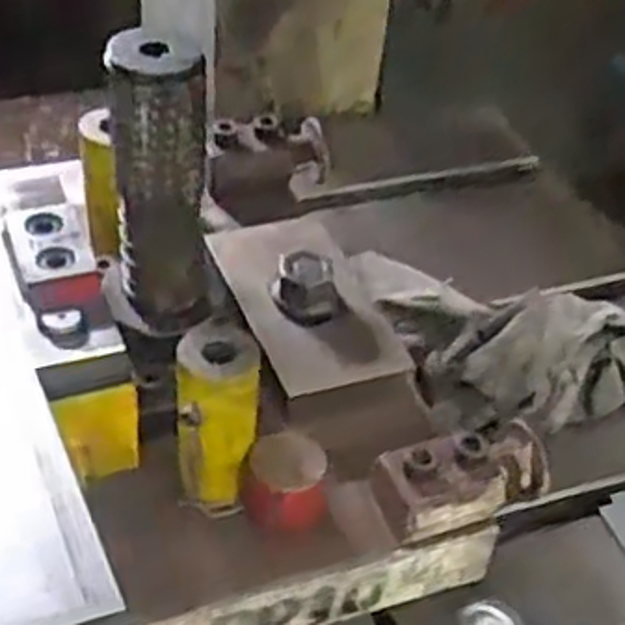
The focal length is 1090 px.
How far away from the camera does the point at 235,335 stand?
20.85 inches

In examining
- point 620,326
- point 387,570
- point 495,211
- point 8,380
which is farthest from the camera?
point 495,211

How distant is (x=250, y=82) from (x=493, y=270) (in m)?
0.288

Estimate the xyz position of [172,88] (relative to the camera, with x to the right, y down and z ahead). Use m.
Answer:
(-0.065, -0.103, 0.520)

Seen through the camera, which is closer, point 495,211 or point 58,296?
point 58,296

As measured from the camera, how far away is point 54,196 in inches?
24.79

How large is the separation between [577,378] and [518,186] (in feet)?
0.777

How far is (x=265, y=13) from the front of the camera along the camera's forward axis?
3.345 feet

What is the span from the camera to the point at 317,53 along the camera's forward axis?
1.061 meters

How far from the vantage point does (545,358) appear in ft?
2.554

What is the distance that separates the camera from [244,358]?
53.2 cm

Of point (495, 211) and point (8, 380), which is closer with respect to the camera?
point (8, 380)

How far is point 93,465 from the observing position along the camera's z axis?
57.2cm

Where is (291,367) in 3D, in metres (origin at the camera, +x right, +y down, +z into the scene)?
(-0.012, 0.032, 0.629)

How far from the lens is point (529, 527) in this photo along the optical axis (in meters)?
0.787

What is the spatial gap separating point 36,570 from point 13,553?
0.014 meters

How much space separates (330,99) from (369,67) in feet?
0.160

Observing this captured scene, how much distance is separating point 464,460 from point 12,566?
23.6 centimetres

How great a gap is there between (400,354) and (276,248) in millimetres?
115

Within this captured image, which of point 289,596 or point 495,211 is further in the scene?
point 495,211

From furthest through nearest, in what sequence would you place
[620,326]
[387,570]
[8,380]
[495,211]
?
[495,211] > [620,326] > [387,570] > [8,380]

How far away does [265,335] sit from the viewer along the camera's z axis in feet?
2.104

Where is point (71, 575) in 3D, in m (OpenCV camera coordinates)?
(-0.098, 0.107, 0.434)
